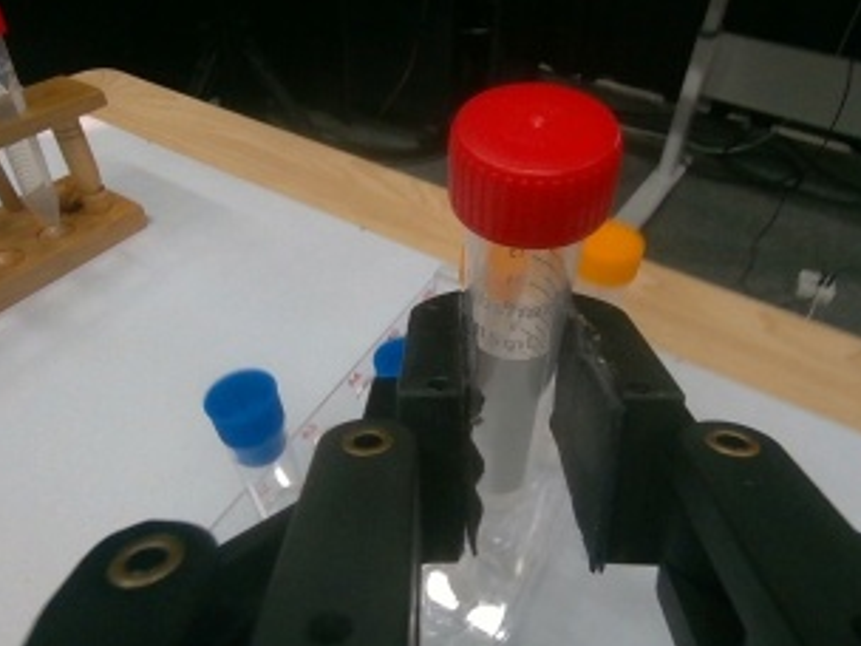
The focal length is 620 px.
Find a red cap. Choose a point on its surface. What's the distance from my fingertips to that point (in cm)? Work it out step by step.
Where the fingertips would meet: pixel (500, 349), depth: about 11.2 cm
Red cap: pixel (533, 137), depth: about 5.9 cm
Ahead = object depth - fingertip depth = 5.9 - 11.2 = -5.3 cm
Right of the fingertips: about -0.1 cm
Down from the fingertips: about -2.3 cm
Total distance = sqrt(ahead^2 + right^2 + down^2) = sqrt((-5.3)^2 + (-0.1)^2 + (-2.3)^2) = 5.8 cm
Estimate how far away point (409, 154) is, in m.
1.669
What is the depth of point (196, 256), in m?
0.359
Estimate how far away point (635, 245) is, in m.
0.180
